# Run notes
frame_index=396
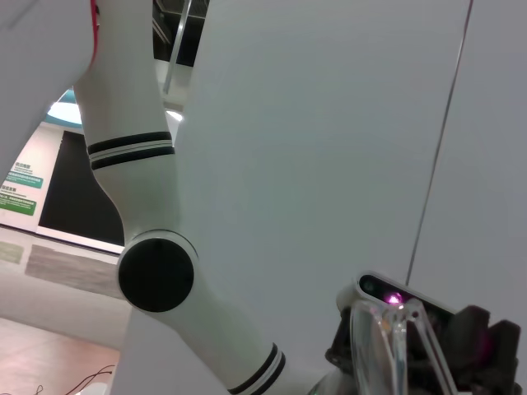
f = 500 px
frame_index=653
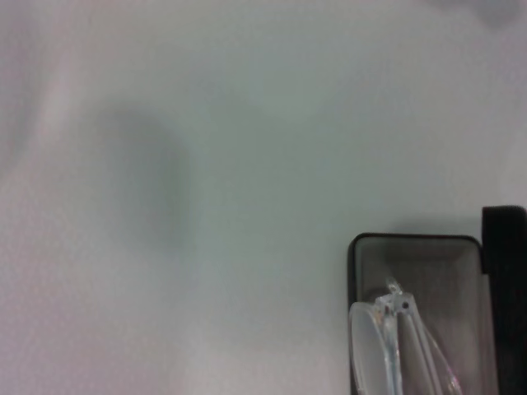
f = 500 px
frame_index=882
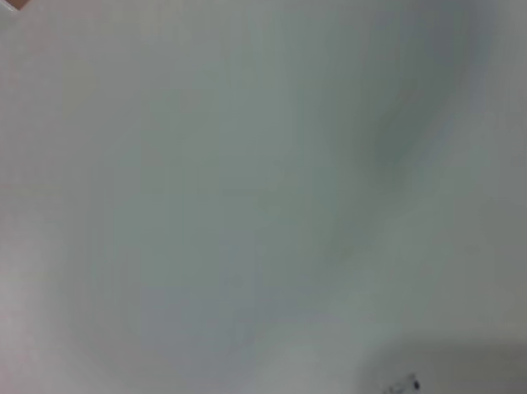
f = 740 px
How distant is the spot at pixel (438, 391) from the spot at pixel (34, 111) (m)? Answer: The distance from the spot at pixel (34, 111) to the spot at pixel (438, 391) is 0.14 m.
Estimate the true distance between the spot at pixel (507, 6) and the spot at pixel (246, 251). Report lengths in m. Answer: The actual distance between the spot at pixel (507, 6) and the spot at pixel (246, 251) is close to 0.12 m.
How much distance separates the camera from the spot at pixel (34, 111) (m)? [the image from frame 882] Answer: The picture puts the spot at pixel (34, 111) at a depth of 0.20 m.
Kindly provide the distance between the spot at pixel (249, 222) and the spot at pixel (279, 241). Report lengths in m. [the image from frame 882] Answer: The 3D distance between the spot at pixel (249, 222) and the spot at pixel (279, 241) comes to 0.01 m.
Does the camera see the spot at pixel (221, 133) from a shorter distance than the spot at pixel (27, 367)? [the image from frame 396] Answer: yes
